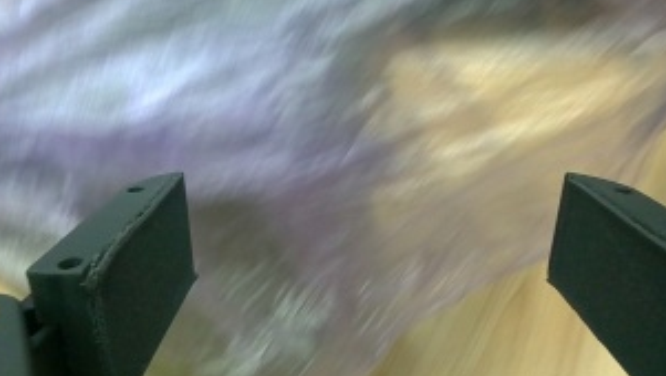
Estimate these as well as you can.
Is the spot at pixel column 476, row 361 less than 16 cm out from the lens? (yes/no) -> no
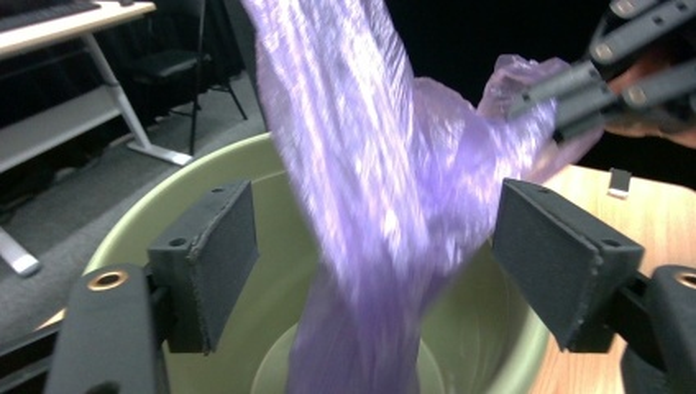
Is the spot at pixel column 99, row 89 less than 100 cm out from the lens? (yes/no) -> no
